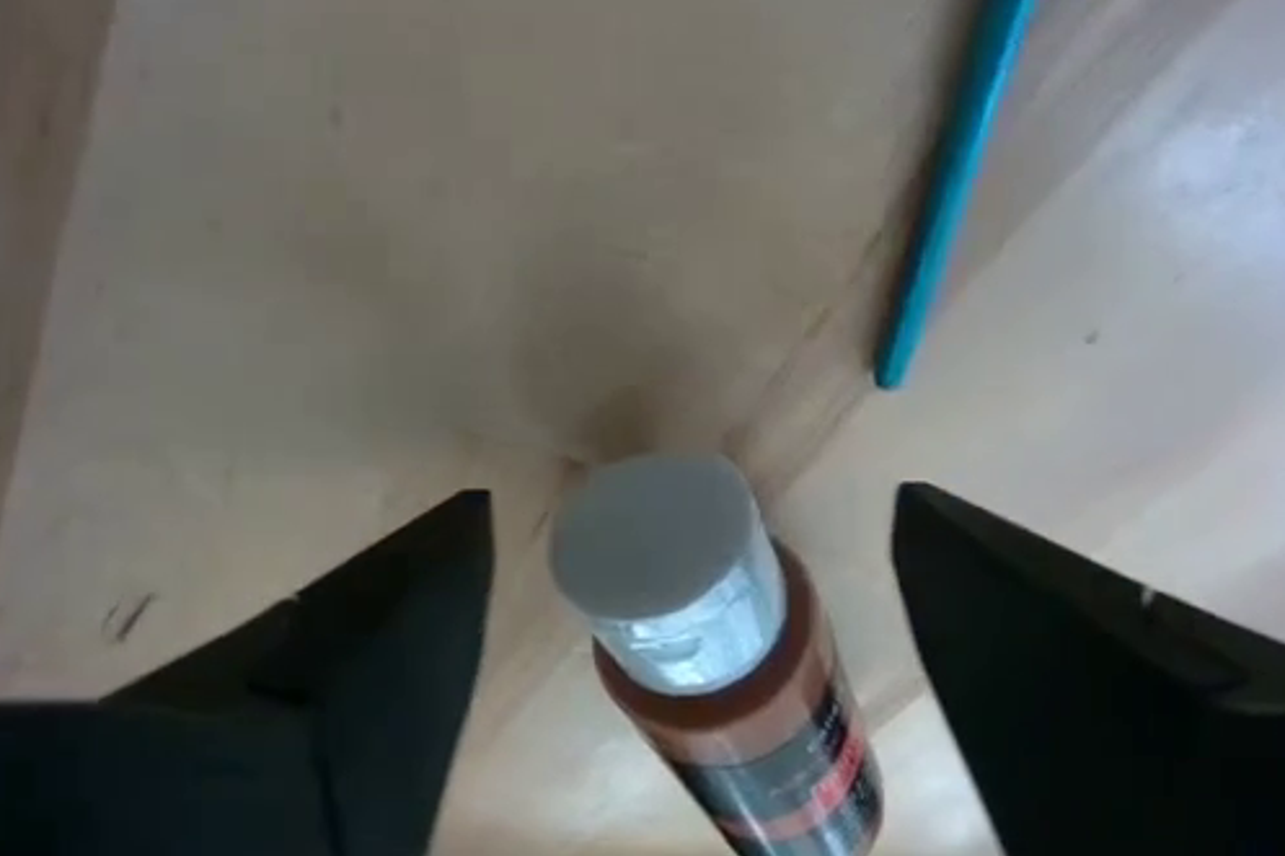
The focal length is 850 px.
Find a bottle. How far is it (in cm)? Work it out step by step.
Position in the image: (720, 668)
Edge pixels: (622, 711), (823, 620)
Size in pixels = √((823 - 622)² + (711 - 620)²) = 221 px
Real size ≈ 3.0 cm
Depth = focal length × real size / size in pixels = 850 × 3.0 / 221 = 11.5 cm
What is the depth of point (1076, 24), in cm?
9.2
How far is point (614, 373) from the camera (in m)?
0.11
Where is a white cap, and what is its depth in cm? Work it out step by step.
Position in the image: (663, 552)
Edge pixels: (625, 461), (711, 689)
Size in pixels = √((711 - 625)² + (689 - 461)²) = 244 px
Real size ≈ 3.1 cm
Depth = focal length × real size / size in pixels = 850 × 3.1 / 244 = 10.8 cm
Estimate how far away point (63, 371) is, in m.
0.10
